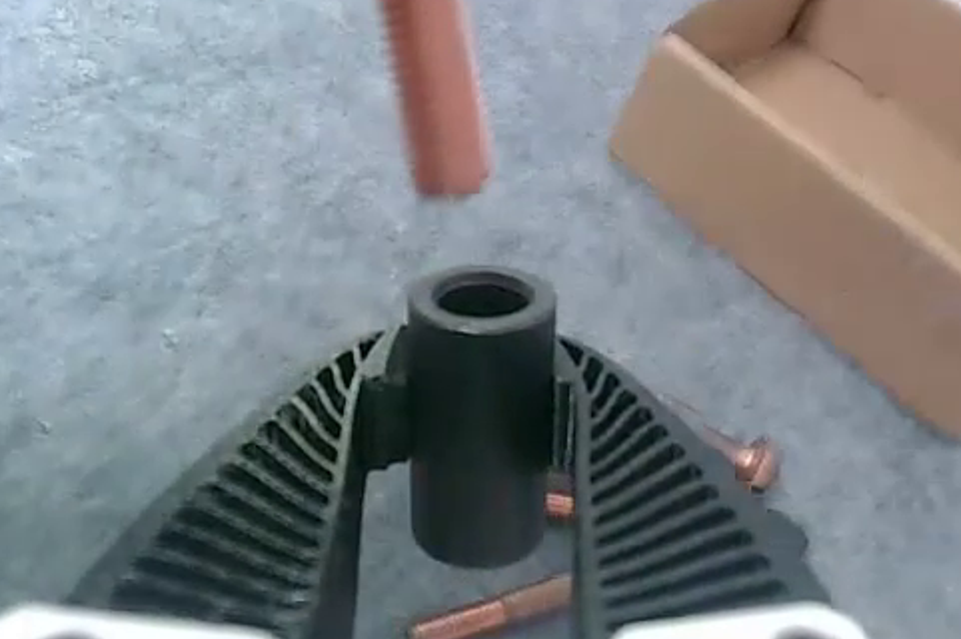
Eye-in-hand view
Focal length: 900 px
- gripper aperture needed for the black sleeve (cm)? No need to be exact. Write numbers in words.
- two centimetres
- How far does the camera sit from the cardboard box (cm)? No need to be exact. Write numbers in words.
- thirty-five centimetres
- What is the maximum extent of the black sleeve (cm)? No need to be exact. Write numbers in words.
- four centimetres
